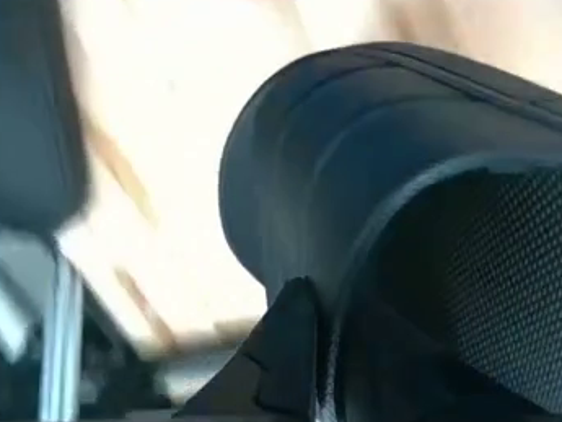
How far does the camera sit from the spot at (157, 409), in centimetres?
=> 42.5
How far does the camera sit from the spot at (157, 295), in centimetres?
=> 41.1
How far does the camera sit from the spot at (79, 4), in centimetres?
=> 30.9
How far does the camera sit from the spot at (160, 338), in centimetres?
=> 43.7
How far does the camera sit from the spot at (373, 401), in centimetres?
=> 7.7
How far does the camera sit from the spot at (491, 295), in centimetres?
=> 13.8
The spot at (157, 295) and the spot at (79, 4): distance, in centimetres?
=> 21.3
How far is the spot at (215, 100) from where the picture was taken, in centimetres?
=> 30.4
